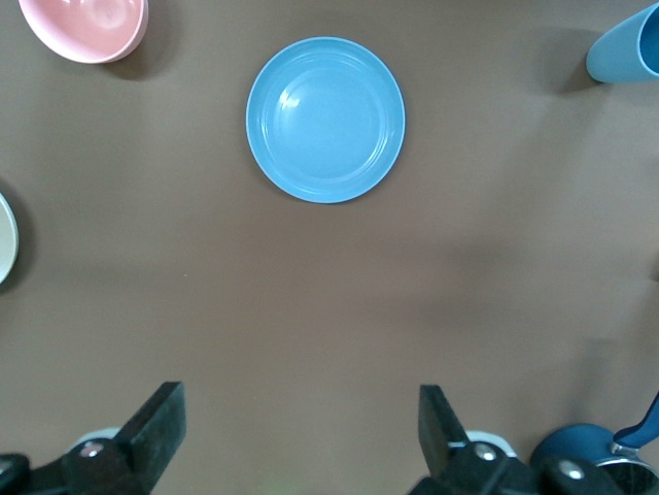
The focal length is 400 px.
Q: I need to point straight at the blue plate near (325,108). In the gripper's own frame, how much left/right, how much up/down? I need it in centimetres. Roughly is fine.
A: 1 centimetre right, then 20 centimetres up
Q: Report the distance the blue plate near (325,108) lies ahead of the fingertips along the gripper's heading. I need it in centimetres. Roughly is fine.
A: ~37 centimetres
